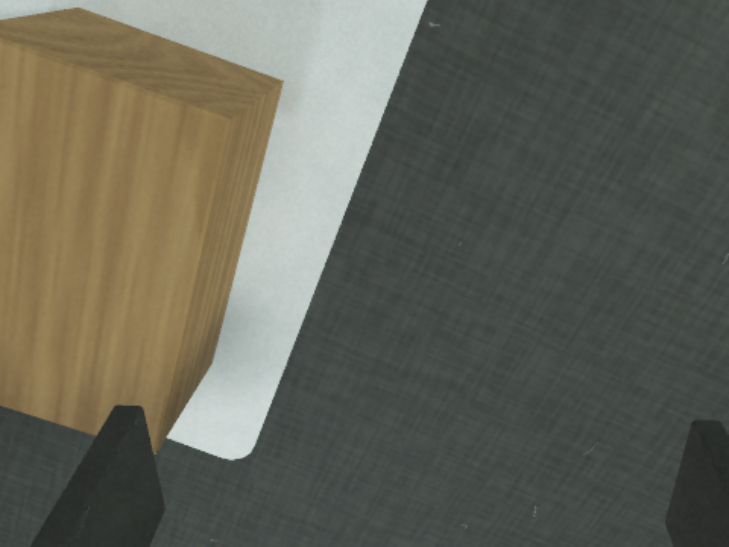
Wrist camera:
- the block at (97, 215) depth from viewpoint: 0.155 m
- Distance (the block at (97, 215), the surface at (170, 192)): 0.018 m
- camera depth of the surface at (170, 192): 0.150 m
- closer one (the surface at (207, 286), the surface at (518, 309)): the surface at (207, 286)
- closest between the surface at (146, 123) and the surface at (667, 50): the surface at (146, 123)
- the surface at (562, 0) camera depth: 0.166 m
